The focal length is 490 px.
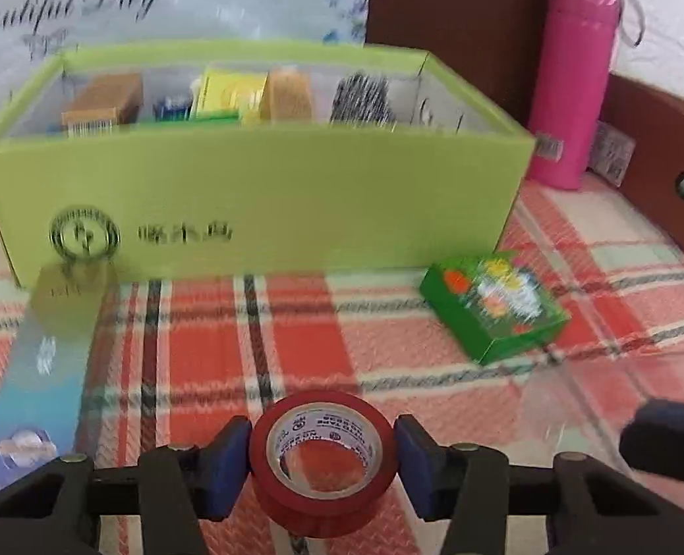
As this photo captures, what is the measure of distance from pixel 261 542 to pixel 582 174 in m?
0.40

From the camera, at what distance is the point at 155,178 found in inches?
8.02

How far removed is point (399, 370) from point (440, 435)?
0.04m

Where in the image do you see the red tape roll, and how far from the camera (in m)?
(322, 474), 0.161 m

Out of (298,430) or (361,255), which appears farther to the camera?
(361,255)

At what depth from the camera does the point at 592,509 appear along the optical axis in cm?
6.8

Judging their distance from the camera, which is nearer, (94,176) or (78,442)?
(78,442)

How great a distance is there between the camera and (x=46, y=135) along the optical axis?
25.1 centimetres

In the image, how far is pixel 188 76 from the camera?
31.5cm

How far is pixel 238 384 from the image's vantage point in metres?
0.20

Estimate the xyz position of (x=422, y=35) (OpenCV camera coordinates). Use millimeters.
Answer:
(65, -194, 355)

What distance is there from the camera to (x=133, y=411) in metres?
0.18

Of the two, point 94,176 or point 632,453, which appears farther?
point 94,176

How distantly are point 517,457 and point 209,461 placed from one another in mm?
144

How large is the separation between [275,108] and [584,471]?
222 millimetres

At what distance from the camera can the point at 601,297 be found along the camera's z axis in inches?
11.51

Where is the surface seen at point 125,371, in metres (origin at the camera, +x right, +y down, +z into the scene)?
(-0.094, 0.040, 0.196)

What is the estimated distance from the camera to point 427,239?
26.7 cm
